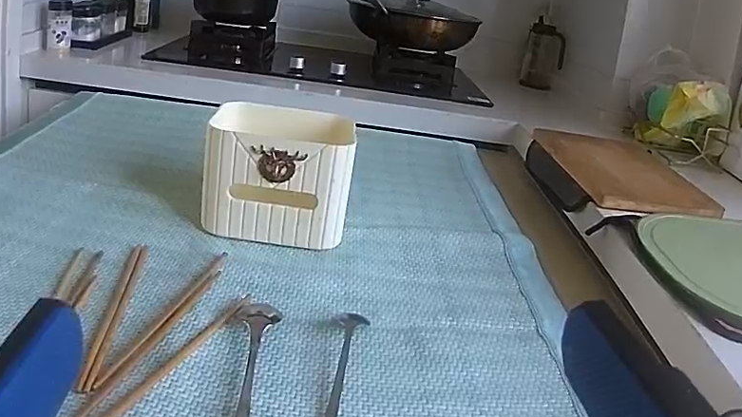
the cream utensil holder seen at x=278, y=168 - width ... 0.158 m
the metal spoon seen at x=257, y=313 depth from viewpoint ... 0.503 m
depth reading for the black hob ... 1.349 m
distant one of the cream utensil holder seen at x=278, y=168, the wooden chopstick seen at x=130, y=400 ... the cream utensil holder
